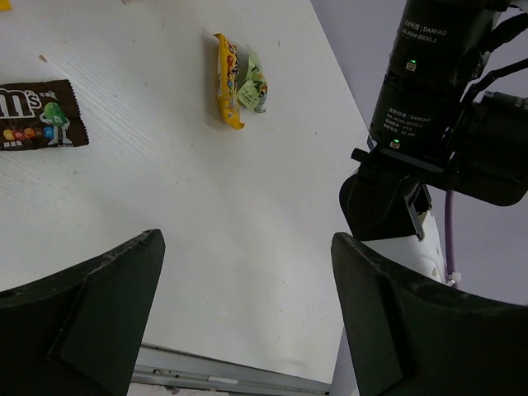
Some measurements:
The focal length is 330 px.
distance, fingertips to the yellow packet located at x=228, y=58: 35.3 centimetres.
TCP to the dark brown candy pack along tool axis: 14.6 centimetres.
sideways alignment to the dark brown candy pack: Left: 17.9 centimetres.
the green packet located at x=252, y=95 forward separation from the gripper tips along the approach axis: 35.6 centimetres.
